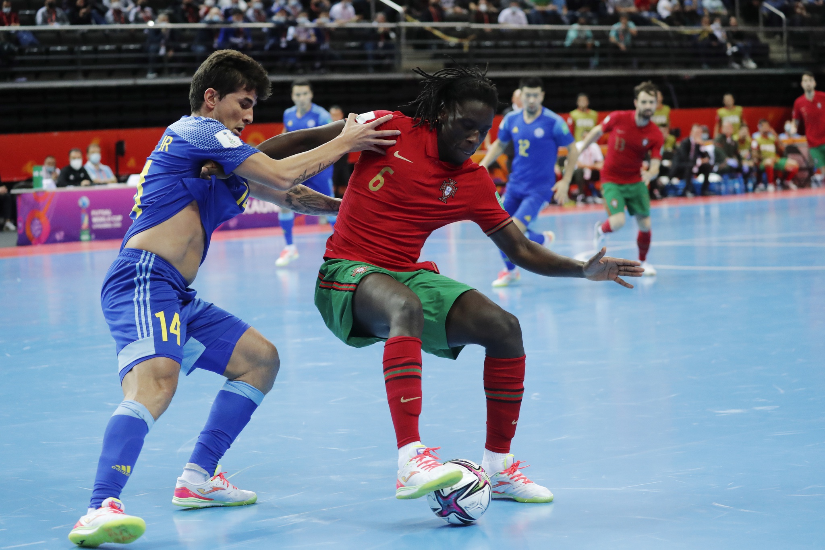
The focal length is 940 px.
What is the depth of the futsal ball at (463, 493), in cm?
326.0
